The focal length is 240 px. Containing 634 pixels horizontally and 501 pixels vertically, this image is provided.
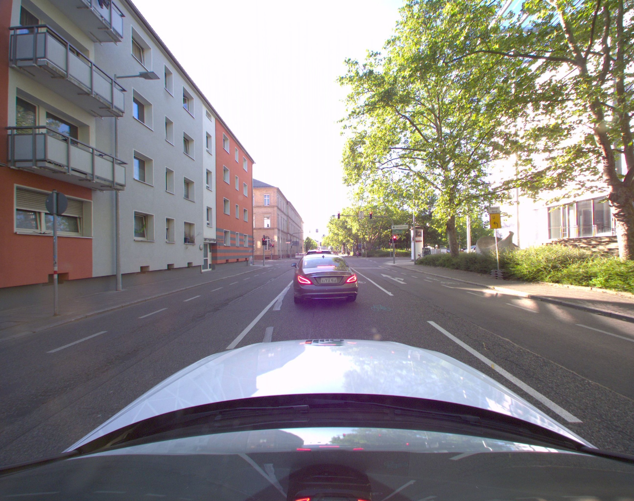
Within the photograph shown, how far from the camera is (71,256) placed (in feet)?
26.2

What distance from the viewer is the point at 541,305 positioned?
6523 millimetres

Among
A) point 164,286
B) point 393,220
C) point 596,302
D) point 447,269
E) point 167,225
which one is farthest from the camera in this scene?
point 393,220

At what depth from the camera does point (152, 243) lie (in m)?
11.8

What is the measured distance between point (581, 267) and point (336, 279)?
8984 millimetres

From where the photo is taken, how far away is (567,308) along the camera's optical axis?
20.6ft

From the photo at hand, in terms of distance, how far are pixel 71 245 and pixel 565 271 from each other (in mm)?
17360

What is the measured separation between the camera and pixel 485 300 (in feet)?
23.6

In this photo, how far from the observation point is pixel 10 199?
646 cm

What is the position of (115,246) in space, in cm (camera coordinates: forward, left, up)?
(967, 839, 11)

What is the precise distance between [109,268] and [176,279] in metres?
3.95

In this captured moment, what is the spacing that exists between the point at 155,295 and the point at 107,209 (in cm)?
401

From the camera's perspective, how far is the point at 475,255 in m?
14.2

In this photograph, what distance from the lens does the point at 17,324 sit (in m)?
5.45

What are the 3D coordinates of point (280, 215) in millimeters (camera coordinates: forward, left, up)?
(45492, 7863, 6369)

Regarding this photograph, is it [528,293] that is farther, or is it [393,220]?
[393,220]

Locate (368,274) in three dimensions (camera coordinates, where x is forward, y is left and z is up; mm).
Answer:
(15486, -3062, -1609)

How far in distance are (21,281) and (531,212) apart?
36.0 meters

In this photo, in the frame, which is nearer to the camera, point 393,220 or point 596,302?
point 596,302

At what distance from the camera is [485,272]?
43.4ft

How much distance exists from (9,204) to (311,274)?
842 cm

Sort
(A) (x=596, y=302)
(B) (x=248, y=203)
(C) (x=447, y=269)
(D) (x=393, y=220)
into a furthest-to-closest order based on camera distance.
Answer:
1. (D) (x=393, y=220)
2. (B) (x=248, y=203)
3. (C) (x=447, y=269)
4. (A) (x=596, y=302)

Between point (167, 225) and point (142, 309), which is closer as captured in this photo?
point (142, 309)
